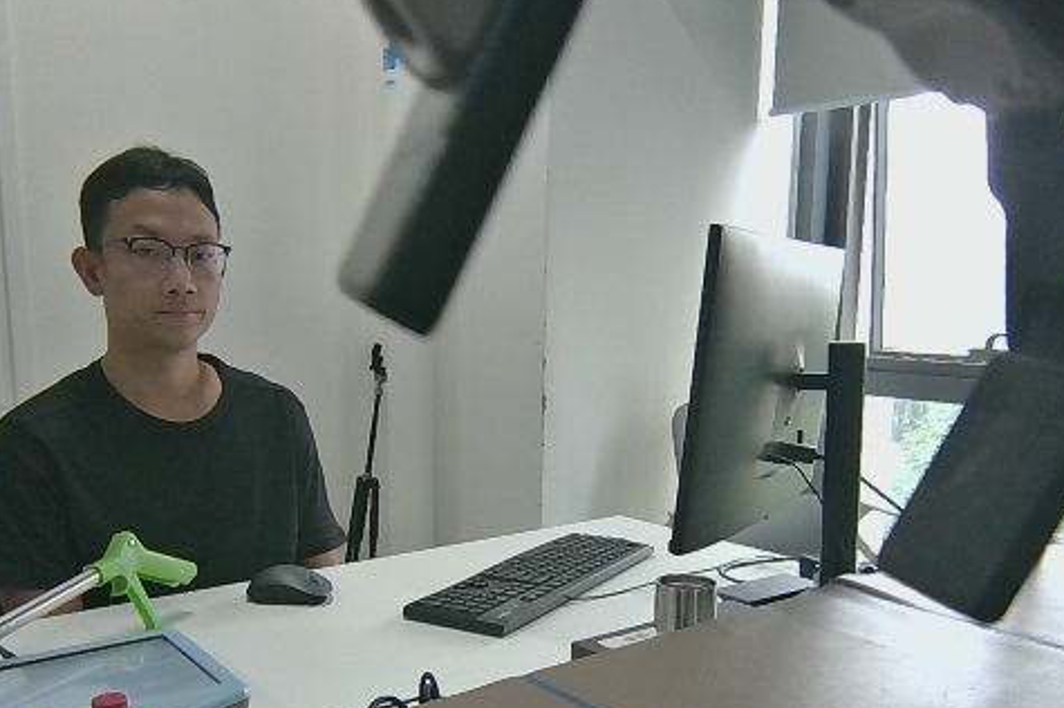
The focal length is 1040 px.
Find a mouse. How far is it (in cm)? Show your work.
Position in the image: (287, 583)
Edge pixels: (249, 584), (330, 584)
Size in pixels = 330 - 249 = 81 px
True size ≈ 9.9 cm
Distance from the camera = focal length · true size / size in pixels = 1040 · 9.9 / 81 = 127.1 cm
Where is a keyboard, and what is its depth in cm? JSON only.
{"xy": [532, 583], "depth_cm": 134.0}
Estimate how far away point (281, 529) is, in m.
1.48
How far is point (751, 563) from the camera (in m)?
1.51
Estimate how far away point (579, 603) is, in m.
1.31
